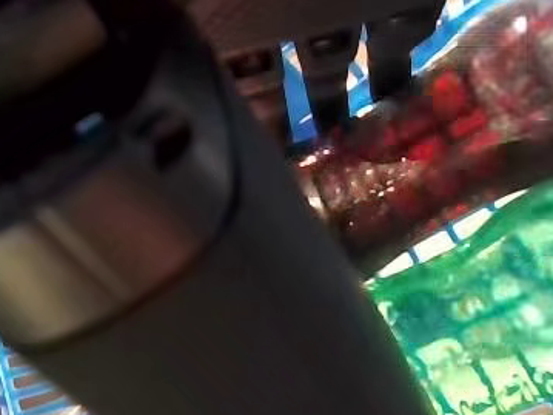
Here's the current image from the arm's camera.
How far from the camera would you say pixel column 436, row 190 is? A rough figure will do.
approx. 135 millimetres
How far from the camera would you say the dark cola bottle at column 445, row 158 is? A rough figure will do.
approx. 135 millimetres
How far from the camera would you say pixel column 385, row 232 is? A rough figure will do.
approx. 136 millimetres
